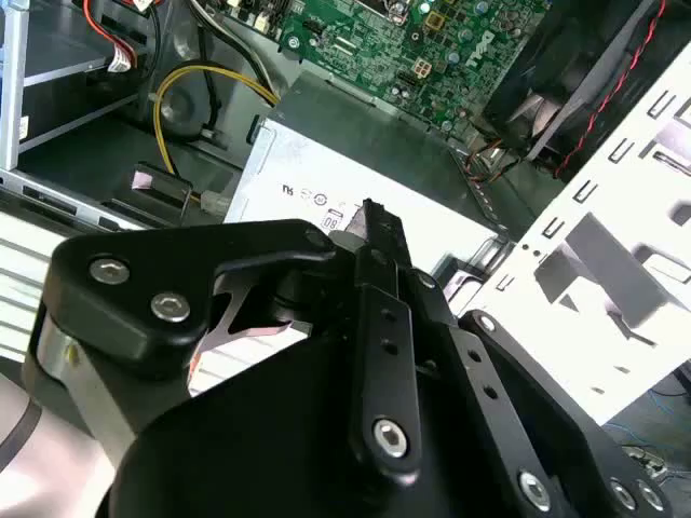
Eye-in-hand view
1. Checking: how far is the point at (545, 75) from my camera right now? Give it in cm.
22.3 cm.
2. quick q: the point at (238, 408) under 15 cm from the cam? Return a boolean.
True
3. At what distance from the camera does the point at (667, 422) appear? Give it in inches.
67.2 in.
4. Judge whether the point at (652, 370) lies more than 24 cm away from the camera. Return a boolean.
True
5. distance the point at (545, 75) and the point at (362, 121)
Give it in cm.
11.3 cm.
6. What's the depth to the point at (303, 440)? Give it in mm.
68 mm.
